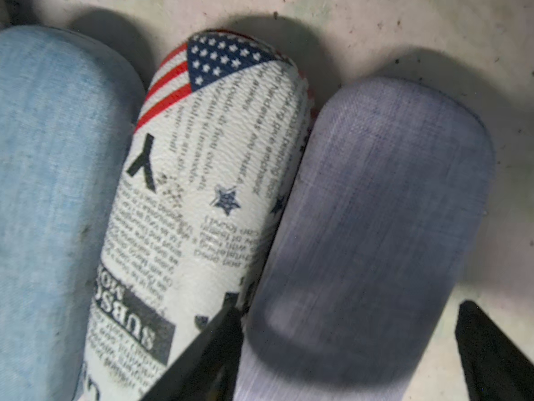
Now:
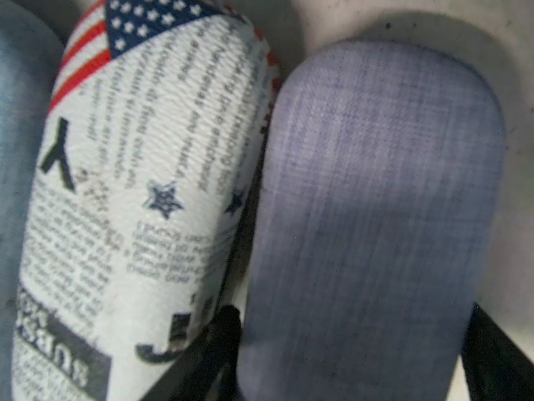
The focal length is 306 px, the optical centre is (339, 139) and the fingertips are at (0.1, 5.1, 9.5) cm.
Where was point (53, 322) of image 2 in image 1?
[128, 295]
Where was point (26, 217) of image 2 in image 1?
[110, 211]
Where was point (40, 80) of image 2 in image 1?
[125, 105]
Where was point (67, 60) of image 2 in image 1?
[154, 90]
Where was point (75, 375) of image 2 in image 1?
[143, 340]
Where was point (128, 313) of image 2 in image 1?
[192, 289]
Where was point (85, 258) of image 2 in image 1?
[159, 244]
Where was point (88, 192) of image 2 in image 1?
[166, 192]
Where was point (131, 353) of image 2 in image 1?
[191, 322]
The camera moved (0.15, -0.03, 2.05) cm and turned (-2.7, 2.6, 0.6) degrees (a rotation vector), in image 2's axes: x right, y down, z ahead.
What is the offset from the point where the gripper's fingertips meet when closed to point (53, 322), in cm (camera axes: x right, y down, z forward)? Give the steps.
Same point in image 1: (128, 295)
Lens distortion: small
Corrected for the turn = (128, 295) rotated by (2.7, -2.6, -0.6) degrees = (114, 284)
Disparity in x = 114 - 53 = 61 px
Pixels from centre = 114 - 339 = -225 px
Depth = (focal length * move right - pixels from centre * move ahead) / disparity = (306 * 0.15 - (-225) * 2.05) / 61 = (45.9 - (-461.25)) / 61 = 507.15 / 61 = 8.3 cm
Right of the camera ≈ -7.8 cm
Down from the camera ≈ 4.6 cm
Offset = (right, down, depth) - fingertips = (-7.8, 4.6, 8.3) - (0.1, 5.1, 9.5) = (-7.9, -0.5, -1.2) cm
Between the fingers? no
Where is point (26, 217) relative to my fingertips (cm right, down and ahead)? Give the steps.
Same point in image 1: (110, 211)
Lens distortion: small
Corrected for the turn = (110, 211) rotated by (2.7, -2.6, -0.6) degrees = (91, 201)
Disparity in x = 91 - 26 = 65 px
Pixels from centre = 91 - 339 = -248 px
Depth = (focal length * move right - pixels from centre * move ahead) / disparity = (306 * 0.15 - (-248) * 2.05) / 65 = (45.9 - (-508.4)) / 65 = 554.3 / 65 = 8.5 cm
Right of the camera ≈ -8.8 cm
Down from the camera ≈ 2.0 cm
Offset = (right, down, depth) - fingertips = (-8.8, 2.0, 8.5) - (0.1, 5.1, 9.5) = (-8.9, -3.1, -1.0) cm
Between the fingers? no
